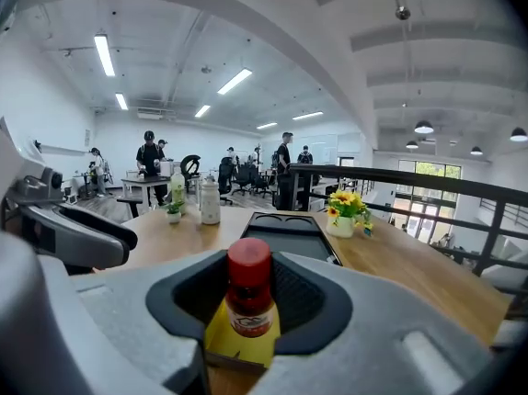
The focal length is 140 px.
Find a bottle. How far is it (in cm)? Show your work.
Position in the image: (211, 196)
Endpoints: (210, 174), (210, 223)
Size in pixels = 223 − 174 = 49 px
Actual size ≈ 18.9 cm
Distance = focal length × actual size ÷ size in pixels = 140 × 18.9 ÷ 49 = 54.0 cm
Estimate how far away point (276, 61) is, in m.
2.62
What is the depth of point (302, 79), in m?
3.23
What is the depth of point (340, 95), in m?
1.67
